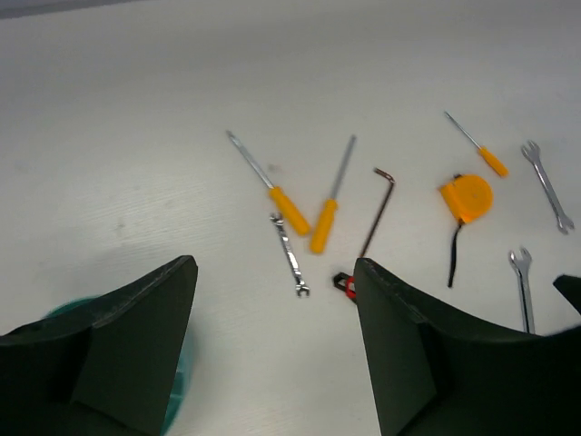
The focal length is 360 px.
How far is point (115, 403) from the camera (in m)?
0.081
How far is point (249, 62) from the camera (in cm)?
46.0
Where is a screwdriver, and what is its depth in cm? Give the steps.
Position in the image: (289, 211)
Endpoints: (229, 131), (306, 233)
Apparent size = √((306 − 229)² + (233 − 131)²) = 128 px
Actual size ≈ 16.0 cm
Distance = focal length × actual size ÷ apparent size = 360 × 16.0 ÷ 128 = 45.0 cm
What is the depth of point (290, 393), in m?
0.408
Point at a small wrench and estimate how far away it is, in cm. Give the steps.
Position in the image: (531, 152)
Endpoints: (527, 142), (568, 228)
Apparent size = √((568 − 527)² + (228 − 142)²) = 95 px
Actual size ≈ 13.0 cm
Distance = focal length × actual size ÷ apparent size = 360 × 13.0 ÷ 95 = 49.3 cm
